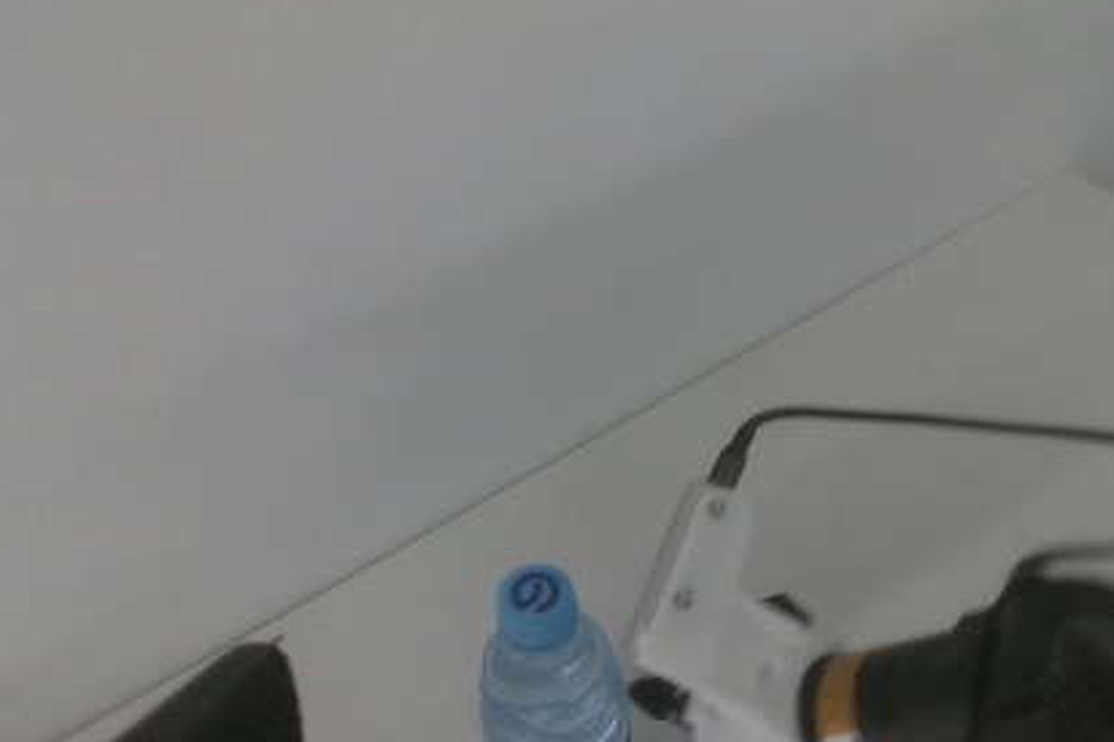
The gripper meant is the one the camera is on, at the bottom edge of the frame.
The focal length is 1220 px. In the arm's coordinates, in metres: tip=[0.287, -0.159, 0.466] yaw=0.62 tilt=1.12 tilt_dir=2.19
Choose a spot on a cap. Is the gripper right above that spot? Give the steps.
Cap: pixel (540, 600)
Where the gripper would land: below the picture
Gap right in the picture ≈ -0.048 m
Gap up in the picture ≈ 0.222 m
Picture right, in the arm's axes = (cos(yaw), sin(yaw)) = (cos(0.62), sin(0.62)) = (0.814, 0.581)
Picture up, in the arm's axes = (-sin(yaw), cos(yaw)) = (-0.581, 0.814)
Move = gap right × picture right + gap up × picture up = -0.048 × (0.814, 0.581) + 0.222 × (-0.581, 0.814) = (-0.168, 0.153) m
Goal = tip + move = (0.287, -0.159) + (-0.168, 0.153) = (0.119, -0.006) m
Length of the move = √((-0.168)² + 0.153²) = 0.227 m
Lined up (within 0.02 m)? 0.227 ≥ 0.02, so no
